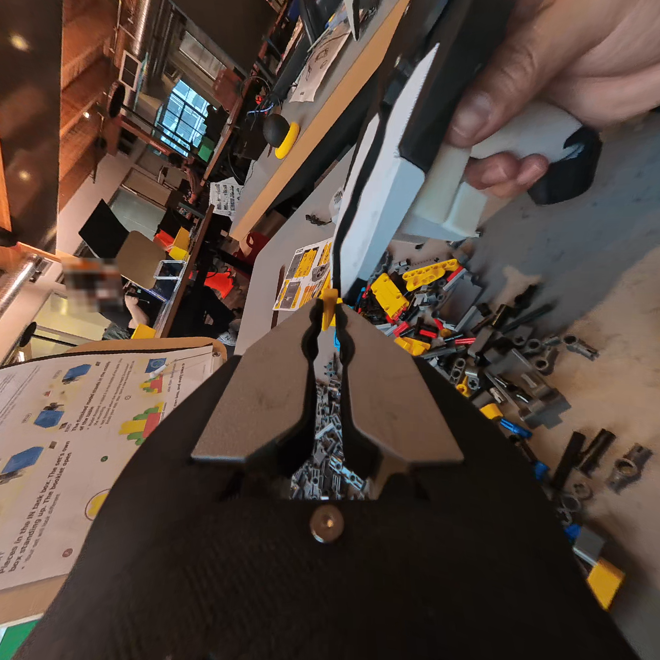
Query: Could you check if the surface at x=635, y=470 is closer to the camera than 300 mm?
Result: Yes
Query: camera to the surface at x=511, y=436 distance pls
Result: Approximately 161 mm
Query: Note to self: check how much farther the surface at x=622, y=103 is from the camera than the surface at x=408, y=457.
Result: Approximately 57 mm
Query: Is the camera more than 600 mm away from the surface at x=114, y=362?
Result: No
